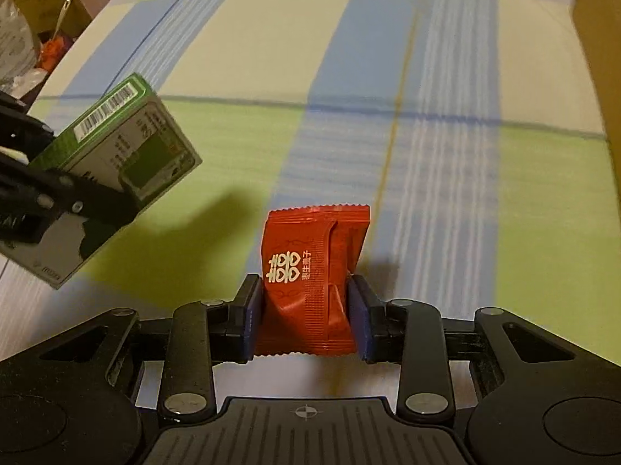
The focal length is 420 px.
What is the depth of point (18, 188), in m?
0.147
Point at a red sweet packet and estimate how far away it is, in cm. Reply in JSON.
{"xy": [311, 280], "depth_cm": 12.1}
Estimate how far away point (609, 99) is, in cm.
23.0
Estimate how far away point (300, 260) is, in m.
0.125
